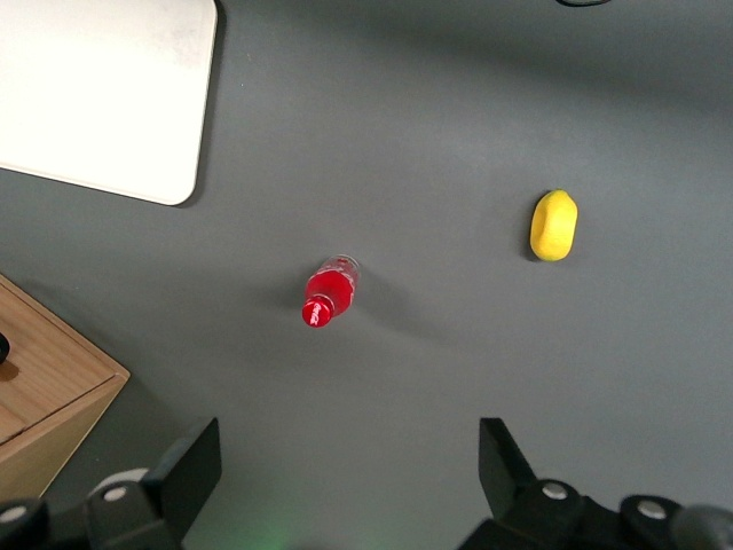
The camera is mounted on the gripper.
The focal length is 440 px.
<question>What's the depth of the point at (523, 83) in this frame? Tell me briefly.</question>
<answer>53.6 centimeters, roughly.</answer>
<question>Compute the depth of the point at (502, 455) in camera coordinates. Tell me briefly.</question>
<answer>11.3 centimeters, roughly.</answer>
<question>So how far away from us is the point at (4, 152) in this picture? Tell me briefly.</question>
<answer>About 58.6 centimeters from the camera.</answer>
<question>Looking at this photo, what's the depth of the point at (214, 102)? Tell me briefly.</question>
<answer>56.0 centimeters.</answer>
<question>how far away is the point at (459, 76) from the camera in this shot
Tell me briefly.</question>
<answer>It's roughly 53.9 centimeters from the lens.</answer>
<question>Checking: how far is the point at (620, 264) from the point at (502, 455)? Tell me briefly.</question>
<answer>~54.6 centimeters</answer>
